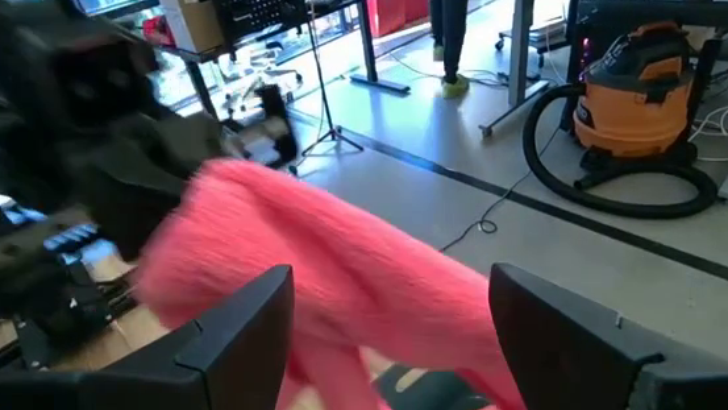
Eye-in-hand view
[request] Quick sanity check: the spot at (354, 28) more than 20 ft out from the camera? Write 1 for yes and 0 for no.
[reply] 0
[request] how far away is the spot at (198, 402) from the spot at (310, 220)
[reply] About 0.3 ft.
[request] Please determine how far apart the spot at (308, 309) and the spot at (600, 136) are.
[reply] It's about 7.7 ft.
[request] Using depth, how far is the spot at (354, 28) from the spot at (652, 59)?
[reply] 9.3 ft
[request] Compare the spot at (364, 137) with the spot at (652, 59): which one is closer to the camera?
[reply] The closer one is the spot at (652, 59).
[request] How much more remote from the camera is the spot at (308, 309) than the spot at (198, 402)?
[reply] It's 0.3 ft deeper.
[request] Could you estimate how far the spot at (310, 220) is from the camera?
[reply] It's about 0.5 ft away.
